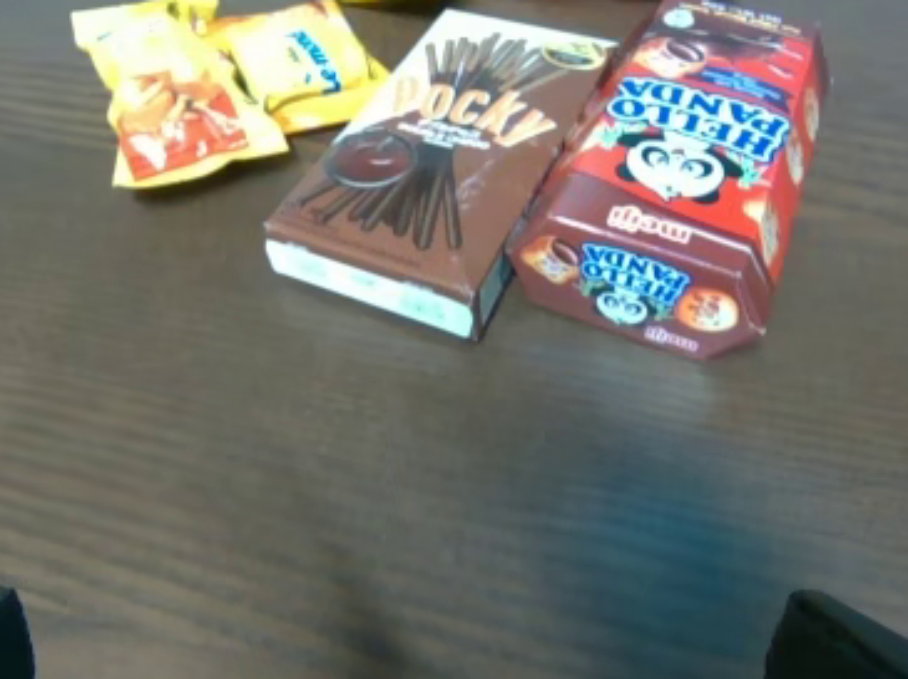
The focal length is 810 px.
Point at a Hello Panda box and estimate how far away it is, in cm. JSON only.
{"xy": [648, 244], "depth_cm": 23.4}
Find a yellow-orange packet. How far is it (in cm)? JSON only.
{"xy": [312, 70], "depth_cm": 32.2}
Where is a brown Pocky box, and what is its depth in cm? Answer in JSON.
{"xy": [389, 230], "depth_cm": 26.2}
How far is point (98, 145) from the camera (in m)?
0.338
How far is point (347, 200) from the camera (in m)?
0.272
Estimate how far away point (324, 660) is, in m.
0.205
